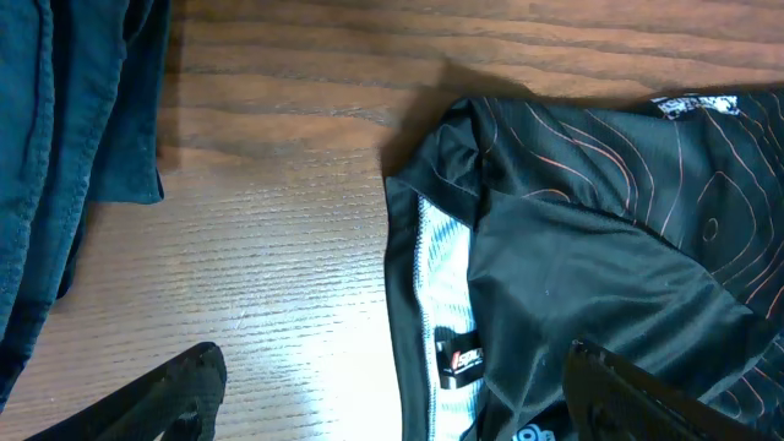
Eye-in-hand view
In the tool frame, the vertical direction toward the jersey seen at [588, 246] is down.
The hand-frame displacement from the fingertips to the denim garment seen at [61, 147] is 0.104 m left, 0.038 m up and 0.050 m forward.
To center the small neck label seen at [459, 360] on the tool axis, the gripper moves 0.036 m right and 0.092 m down.
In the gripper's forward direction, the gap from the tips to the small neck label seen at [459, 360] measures 0.091 m.
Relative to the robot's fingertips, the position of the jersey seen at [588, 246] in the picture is higher.
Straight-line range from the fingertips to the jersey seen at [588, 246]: 0.158 m.
